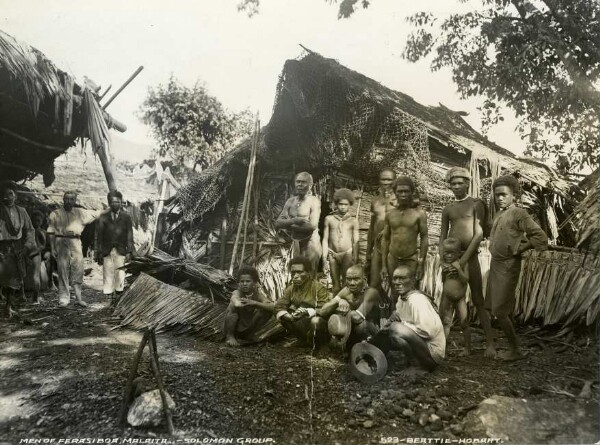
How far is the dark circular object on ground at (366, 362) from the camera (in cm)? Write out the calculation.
Edges: (366, 341), (366, 383)
Physical span ≈ 29.2 cm
Span in the image = 383 - 341 = 42 px
Focal length ≈ 410 px
Distance from the camera = focal length · physical span / span in the image = 410 · 29.2 / 42 = 285.0 cm
